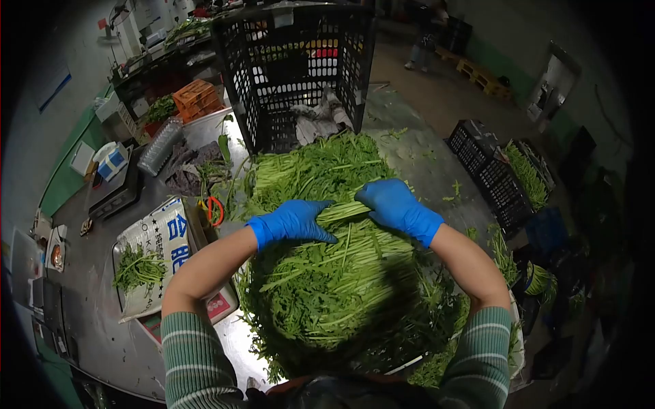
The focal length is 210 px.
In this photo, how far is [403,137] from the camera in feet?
2.44

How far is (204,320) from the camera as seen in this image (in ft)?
0.67

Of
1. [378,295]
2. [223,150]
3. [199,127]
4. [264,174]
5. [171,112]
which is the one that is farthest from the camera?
[171,112]

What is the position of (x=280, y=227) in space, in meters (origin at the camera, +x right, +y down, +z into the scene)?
(-0.063, 0.030, 0.318)

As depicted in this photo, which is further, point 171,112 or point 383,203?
point 171,112

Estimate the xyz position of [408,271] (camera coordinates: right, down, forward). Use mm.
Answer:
(182, 132, 396)

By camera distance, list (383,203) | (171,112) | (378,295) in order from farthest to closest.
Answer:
(171,112) > (378,295) > (383,203)

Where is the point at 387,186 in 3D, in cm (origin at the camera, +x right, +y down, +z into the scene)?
(10.9, -3.5, 33.0)

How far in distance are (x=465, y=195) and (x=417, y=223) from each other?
50.2cm

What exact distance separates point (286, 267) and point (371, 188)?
0.22m

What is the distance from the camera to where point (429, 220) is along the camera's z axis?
0.29 meters

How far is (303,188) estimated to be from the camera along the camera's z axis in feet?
1.67

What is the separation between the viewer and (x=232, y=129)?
760 millimetres

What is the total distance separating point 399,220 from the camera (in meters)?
0.31

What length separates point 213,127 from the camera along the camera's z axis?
2.561ft

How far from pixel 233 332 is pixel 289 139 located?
0.64 meters

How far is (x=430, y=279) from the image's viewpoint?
19.43 inches

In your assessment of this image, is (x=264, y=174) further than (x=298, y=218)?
Yes

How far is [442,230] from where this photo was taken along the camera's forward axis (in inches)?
10.89

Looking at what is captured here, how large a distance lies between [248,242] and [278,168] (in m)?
0.31

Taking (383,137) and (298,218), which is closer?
(298,218)

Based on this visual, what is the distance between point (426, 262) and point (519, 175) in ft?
3.32

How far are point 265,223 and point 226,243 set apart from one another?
6.8 cm
